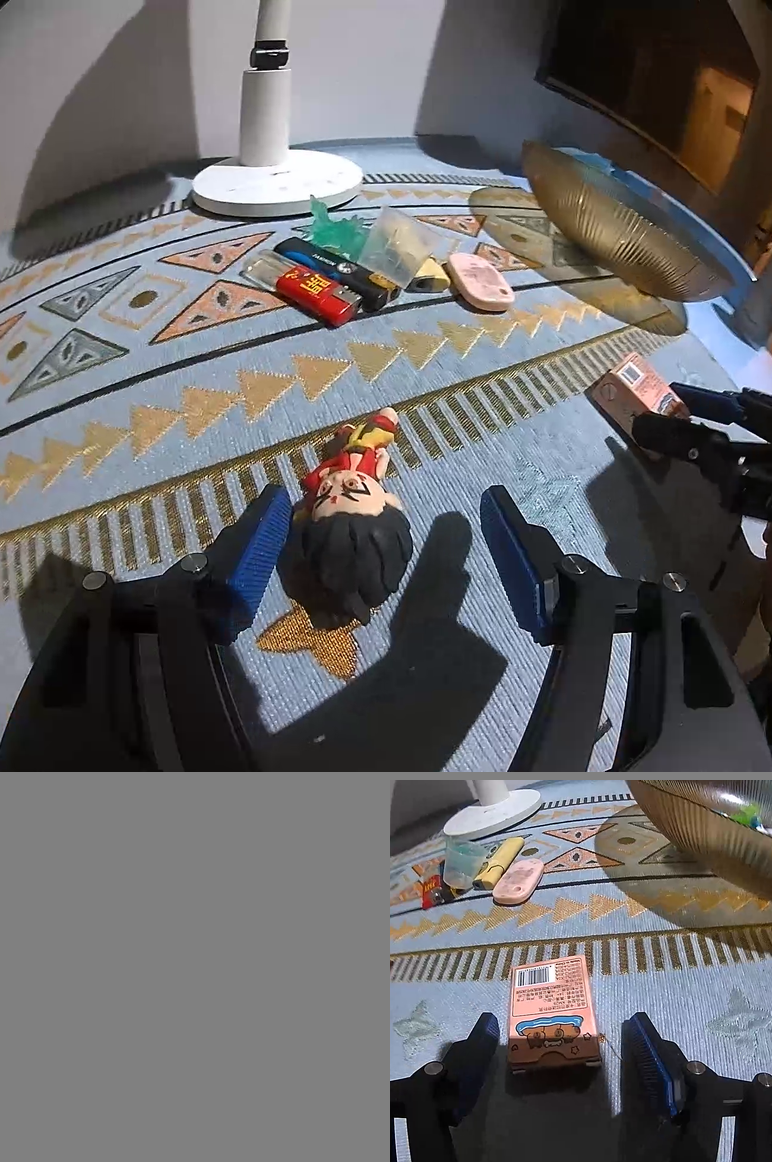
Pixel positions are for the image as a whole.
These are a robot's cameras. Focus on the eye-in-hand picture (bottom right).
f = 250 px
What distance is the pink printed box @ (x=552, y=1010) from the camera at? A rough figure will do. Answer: 11 centimetres
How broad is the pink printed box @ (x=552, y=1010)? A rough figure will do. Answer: 4 centimetres
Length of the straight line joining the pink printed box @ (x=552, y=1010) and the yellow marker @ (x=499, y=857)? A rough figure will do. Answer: 18 centimetres
